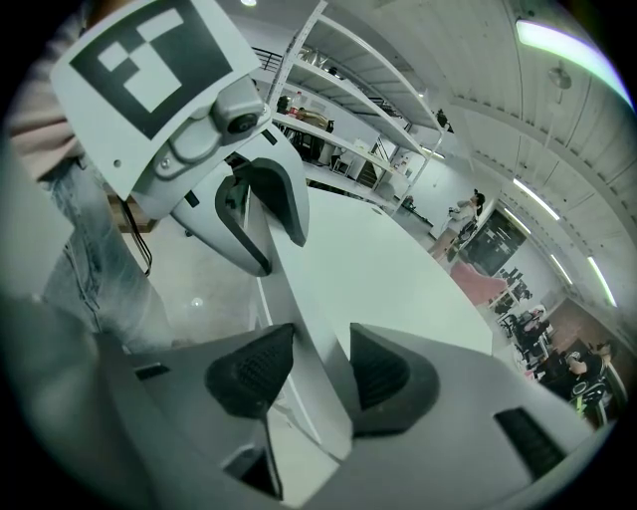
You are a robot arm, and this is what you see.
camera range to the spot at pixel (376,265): 29.8 cm
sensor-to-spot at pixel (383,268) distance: 29.8 cm
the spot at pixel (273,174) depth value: 11.8 cm
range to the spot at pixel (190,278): 83.3 cm
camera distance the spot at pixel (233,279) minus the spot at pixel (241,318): 16.9 cm
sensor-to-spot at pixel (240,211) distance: 157.7 cm
